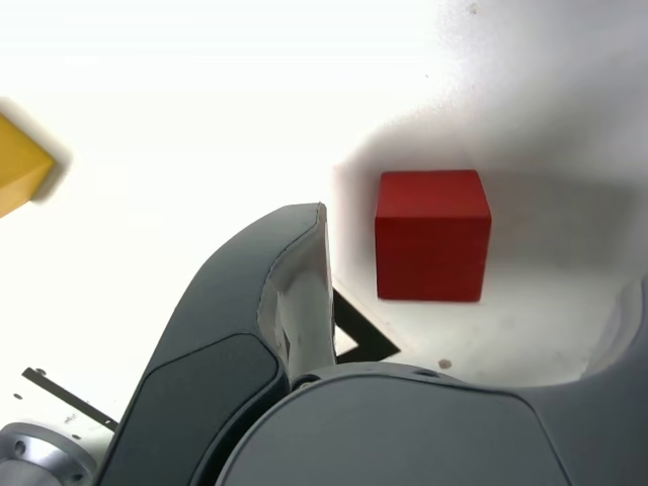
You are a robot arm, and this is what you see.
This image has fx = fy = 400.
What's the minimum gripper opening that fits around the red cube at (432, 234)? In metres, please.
0.040

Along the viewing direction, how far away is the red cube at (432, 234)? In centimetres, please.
14.2

